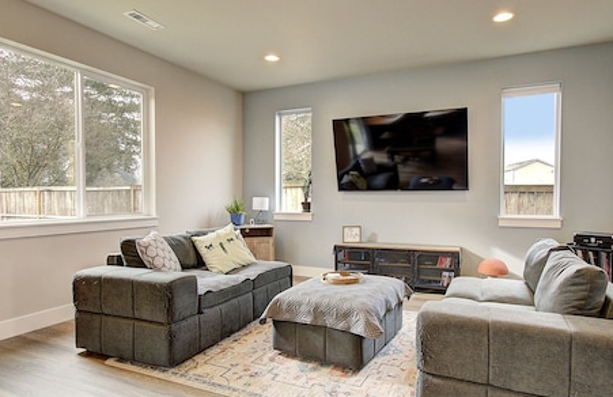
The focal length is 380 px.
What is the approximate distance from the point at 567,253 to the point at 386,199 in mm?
2863

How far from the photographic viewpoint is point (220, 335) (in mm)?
3006

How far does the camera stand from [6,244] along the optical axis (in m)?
3.25

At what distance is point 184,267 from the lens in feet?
11.6

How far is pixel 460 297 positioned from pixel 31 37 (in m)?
4.10

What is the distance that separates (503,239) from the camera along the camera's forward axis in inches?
173

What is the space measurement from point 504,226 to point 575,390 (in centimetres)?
322

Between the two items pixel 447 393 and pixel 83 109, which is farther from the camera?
pixel 83 109

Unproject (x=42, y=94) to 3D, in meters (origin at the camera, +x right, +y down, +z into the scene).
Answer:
(-2.39, -0.94, 3.62)

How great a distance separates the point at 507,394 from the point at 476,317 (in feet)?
1.12

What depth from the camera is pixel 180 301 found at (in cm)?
260

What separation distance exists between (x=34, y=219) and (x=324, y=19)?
3.18 meters

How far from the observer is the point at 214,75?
207 inches

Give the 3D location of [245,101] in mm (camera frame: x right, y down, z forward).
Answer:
(-949, -1528, 6083)

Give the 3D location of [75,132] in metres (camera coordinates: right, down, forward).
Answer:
(-2.25, -0.64, 3.86)

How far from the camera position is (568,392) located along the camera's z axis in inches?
57.8

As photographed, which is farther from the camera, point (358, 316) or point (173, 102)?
point (173, 102)

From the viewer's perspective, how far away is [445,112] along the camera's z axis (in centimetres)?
462

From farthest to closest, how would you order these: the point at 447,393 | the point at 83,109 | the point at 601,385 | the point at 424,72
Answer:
the point at 424,72 > the point at 83,109 > the point at 447,393 > the point at 601,385

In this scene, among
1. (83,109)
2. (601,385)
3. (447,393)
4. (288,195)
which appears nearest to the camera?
(601,385)

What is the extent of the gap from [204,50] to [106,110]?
1.23m

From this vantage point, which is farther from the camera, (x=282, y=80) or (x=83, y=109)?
(x=282, y=80)

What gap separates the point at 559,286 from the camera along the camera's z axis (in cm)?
181
